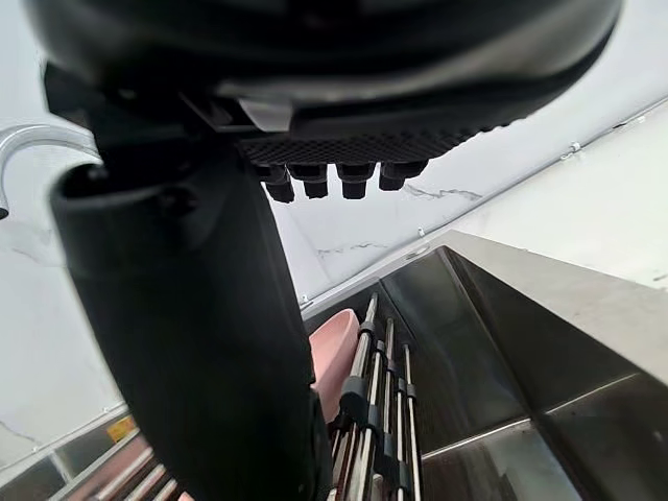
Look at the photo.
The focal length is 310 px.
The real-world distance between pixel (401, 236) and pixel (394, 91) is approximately 42.3 cm.
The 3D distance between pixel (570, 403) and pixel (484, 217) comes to 30.7 cm.
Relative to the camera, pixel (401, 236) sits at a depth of 46.4 cm.
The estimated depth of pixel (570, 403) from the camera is 13.5 cm.
